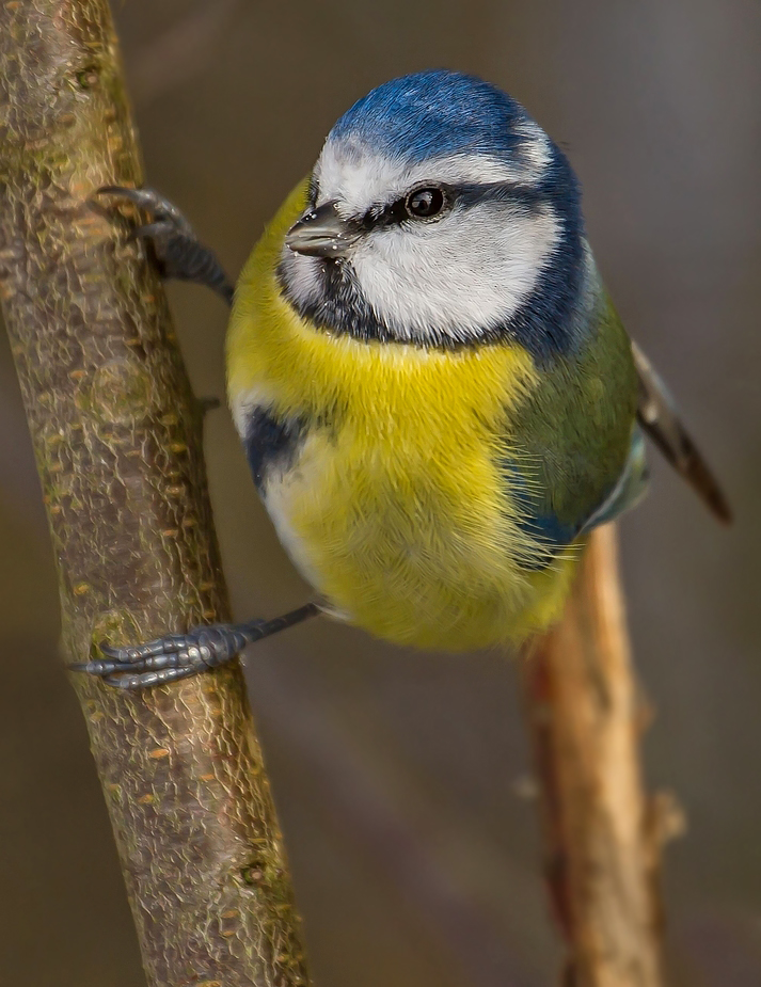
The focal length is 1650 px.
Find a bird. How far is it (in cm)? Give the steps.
Location: (424, 379)
Endpoints: (402, 640), (450, 75)
Size in the image = sqrt((450 - 402)**2 + (640 - 75)**2) = 567 px
Physical size ~ 5.9 cm
Depth = focal length * physical size / size in the image = 1650 * 5.9 / 567 = 17.2 cm
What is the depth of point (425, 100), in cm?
16.5
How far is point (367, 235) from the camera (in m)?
0.165
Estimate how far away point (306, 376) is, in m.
0.171
